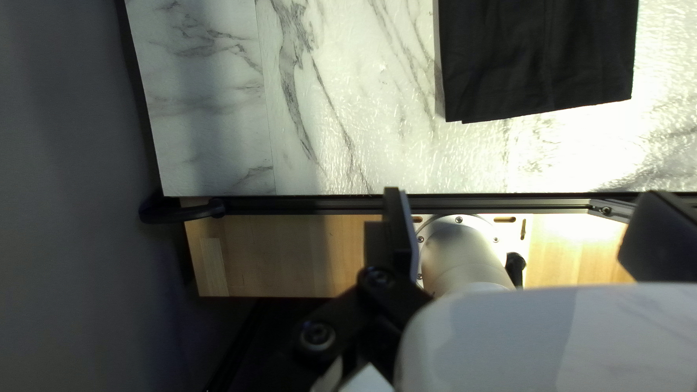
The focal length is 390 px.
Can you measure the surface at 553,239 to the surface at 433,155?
Somewhere around 19.7cm.
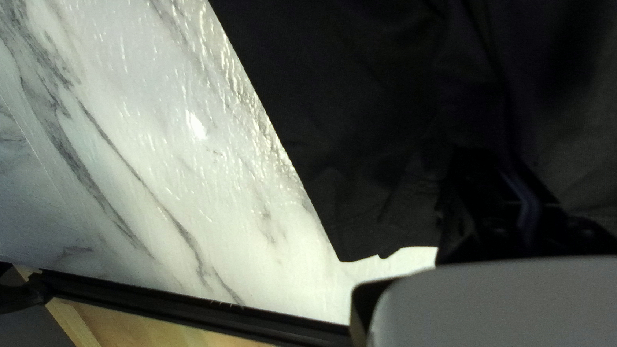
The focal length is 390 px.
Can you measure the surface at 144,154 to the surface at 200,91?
Somewhere around 6.7cm.
